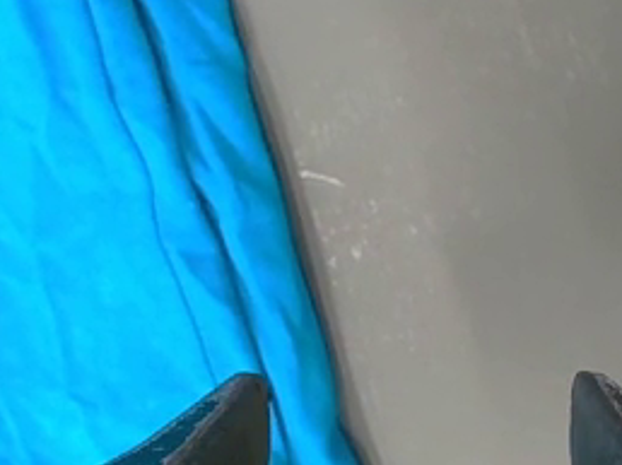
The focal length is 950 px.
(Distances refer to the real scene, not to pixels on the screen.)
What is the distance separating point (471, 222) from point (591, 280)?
0.092ft

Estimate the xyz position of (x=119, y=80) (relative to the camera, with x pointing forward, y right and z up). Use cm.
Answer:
(21.2, -4.1, 3.3)

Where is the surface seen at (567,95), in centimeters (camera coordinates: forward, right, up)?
(18.2, 5.1, 2.7)

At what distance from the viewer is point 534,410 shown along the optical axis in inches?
7.87

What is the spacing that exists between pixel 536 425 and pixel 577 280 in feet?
0.114

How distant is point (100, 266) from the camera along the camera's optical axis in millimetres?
234

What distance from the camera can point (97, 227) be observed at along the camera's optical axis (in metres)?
0.231

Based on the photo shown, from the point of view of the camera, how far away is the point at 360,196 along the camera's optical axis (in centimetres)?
20.9

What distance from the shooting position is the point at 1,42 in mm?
231

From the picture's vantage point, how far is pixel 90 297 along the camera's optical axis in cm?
23.8

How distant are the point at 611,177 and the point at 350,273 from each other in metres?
0.063

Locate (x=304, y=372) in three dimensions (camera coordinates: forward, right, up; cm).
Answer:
(21.6, -0.1, -3.2)

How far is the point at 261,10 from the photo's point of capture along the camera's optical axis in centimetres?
21.1

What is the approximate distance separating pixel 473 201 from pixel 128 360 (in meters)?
0.096

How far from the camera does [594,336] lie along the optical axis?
19.0cm

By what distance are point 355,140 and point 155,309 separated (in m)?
0.064

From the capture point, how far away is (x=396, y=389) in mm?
215

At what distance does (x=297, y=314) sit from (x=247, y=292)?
12mm
